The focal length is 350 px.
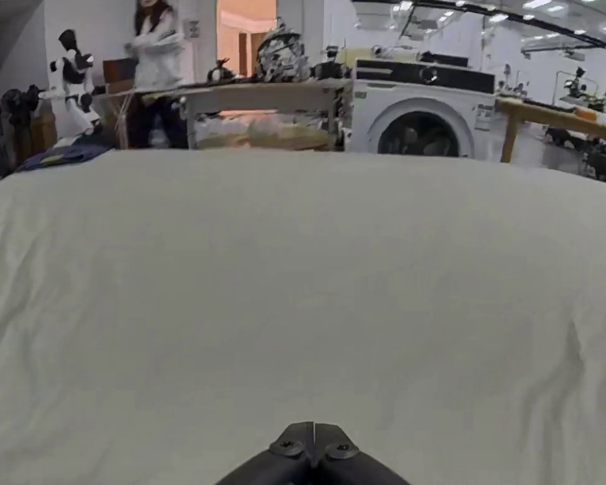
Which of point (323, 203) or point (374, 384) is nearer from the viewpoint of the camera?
point (374, 384)

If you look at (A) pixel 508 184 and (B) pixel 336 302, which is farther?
(A) pixel 508 184

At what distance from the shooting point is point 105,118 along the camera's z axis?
13.073 feet

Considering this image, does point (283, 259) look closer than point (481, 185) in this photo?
Yes

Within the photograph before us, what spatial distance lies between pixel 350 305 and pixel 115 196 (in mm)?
545

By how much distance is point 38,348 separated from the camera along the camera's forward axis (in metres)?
0.282

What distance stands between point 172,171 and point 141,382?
638 mm

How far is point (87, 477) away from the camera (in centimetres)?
17.8

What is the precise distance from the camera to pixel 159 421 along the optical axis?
0.748 ft

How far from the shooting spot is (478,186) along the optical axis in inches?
27.62

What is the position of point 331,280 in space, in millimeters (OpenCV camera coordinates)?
(32, 42, 390)

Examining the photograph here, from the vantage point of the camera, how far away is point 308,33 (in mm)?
5533

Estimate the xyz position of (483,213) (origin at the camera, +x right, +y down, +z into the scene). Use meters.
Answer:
(0.314, -0.055, 0.565)

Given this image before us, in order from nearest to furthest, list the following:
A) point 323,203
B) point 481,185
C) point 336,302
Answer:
point 336,302 → point 323,203 → point 481,185

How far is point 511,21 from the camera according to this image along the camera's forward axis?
18.900 ft

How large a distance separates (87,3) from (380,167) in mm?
5843

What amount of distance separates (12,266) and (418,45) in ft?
27.910

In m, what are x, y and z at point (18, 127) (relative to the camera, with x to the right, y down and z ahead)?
(-3.663, -1.561, 3.466)

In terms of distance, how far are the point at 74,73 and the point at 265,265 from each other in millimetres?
3943

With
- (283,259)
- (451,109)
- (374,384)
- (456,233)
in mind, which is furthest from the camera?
(451,109)

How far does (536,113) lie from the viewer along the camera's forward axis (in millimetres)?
1229

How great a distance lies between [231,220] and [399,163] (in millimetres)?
505

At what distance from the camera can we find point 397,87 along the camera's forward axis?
51.13 inches
